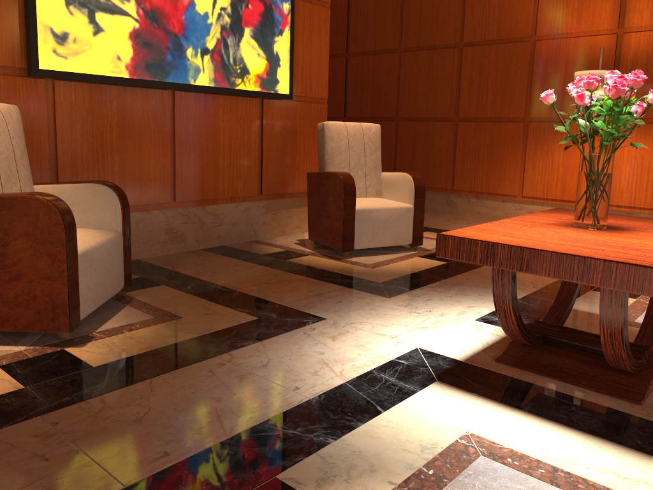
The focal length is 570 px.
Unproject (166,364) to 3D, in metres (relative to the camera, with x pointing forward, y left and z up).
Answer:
(2.10, 0.59, -0.53)

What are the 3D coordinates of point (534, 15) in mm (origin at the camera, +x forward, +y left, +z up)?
(5630, -2075, 2059)

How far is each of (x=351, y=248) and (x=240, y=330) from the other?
1667 mm

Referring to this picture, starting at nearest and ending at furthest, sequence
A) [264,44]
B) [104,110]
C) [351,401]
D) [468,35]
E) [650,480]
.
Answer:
[650,480]
[351,401]
[104,110]
[264,44]
[468,35]

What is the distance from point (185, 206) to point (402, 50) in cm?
381

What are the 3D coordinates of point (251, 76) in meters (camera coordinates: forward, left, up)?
(4.19, 0.56, 1.08)

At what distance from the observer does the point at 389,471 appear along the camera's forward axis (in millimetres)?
1473

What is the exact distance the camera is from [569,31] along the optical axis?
541 cm

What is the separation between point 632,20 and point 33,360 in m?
5.36

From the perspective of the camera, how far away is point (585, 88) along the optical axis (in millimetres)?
2126

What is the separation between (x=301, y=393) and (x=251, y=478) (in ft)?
1.61

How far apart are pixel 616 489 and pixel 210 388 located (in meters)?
1.23

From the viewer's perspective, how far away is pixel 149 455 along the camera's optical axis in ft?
4.96

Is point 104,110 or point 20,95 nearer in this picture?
point 20,95

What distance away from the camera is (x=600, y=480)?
146cm

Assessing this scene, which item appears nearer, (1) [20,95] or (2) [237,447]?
(2) [237,447]

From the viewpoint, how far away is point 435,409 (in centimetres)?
182

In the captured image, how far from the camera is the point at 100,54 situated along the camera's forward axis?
10.9 feet

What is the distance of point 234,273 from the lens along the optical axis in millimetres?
3485

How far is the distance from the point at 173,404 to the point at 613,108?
181cm

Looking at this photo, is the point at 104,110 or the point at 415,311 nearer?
the point at 415,311

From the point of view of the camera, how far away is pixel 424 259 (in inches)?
160

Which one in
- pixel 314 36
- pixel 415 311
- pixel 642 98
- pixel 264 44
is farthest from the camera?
pixel 642 98
